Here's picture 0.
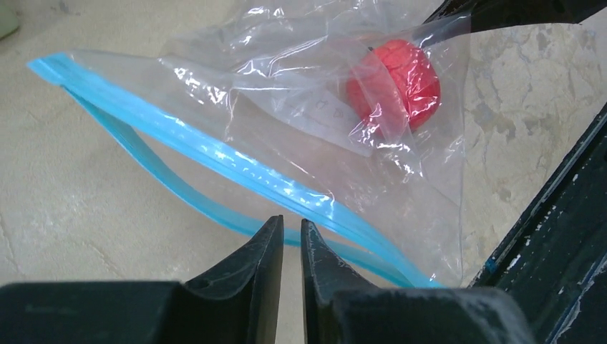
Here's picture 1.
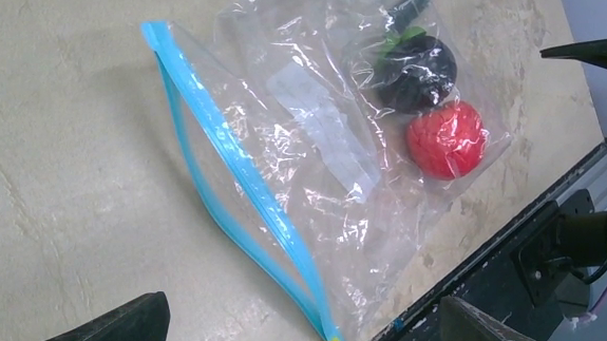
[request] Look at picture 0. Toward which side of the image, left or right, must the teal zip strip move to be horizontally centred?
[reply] right
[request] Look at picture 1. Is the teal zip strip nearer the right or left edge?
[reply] left
